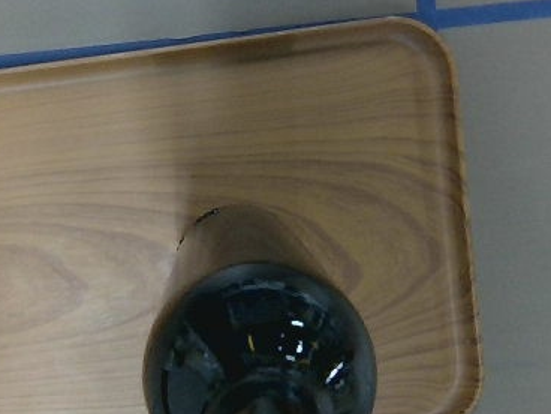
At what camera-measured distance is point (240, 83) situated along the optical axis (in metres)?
0.363

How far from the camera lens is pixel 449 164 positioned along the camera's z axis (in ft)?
1.235

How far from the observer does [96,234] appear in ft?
1.191

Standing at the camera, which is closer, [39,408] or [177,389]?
[177,389]

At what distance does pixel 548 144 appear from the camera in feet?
1.261

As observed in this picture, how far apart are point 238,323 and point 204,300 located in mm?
14

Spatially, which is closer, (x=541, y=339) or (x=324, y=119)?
(x=324, y=119)

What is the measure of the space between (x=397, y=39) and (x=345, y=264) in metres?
0.121

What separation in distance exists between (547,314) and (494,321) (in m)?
0.029

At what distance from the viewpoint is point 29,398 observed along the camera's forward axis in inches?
14.46

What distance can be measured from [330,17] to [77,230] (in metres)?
0.174

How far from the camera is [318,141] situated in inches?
14.55

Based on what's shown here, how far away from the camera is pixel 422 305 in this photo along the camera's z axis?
0.382 meters

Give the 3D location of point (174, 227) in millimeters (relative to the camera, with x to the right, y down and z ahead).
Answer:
(-54, 11, 366)

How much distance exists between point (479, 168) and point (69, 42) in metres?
0.227

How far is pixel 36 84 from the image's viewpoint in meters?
0.353

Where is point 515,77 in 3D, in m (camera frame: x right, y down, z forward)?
(0.127, -0.069, 0.380)

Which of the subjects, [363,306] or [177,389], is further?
[363,306]

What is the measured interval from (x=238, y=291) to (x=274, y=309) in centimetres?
1.3

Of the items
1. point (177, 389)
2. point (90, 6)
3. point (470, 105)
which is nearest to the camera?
point (177, 389)

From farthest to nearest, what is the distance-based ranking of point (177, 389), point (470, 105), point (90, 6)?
point (470, 105)
point (90, 6)
point (177, 389)

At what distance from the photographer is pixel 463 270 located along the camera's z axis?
38.2 centimetres

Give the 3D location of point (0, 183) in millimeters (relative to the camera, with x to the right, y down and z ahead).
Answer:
(-144, -12, 356)
